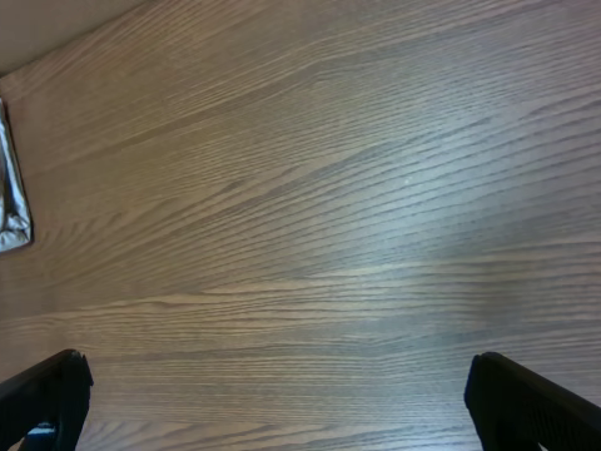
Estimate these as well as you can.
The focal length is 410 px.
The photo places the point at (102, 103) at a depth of 0.538 m.
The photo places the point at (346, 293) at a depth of 0.430 m.
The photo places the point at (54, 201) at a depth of 0.576 m.
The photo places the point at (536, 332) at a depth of 0.371 m.
